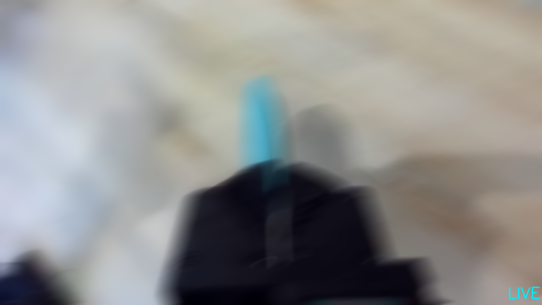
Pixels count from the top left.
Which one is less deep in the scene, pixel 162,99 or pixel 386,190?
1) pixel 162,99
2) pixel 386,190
2)
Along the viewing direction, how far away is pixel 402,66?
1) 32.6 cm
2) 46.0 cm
1)
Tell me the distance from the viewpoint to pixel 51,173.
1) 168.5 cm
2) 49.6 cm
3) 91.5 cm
2)
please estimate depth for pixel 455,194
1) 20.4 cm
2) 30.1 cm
2)
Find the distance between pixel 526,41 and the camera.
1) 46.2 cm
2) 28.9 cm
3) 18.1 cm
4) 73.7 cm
2)
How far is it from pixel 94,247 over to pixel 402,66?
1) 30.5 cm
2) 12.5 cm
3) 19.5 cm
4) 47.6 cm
4)
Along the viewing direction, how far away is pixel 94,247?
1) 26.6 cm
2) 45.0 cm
2)
